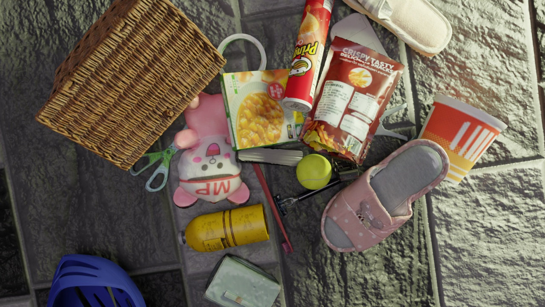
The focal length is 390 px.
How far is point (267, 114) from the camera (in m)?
0.676
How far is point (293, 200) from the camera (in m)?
0.730
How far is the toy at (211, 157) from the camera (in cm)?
70.7
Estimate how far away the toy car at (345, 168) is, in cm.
70.1
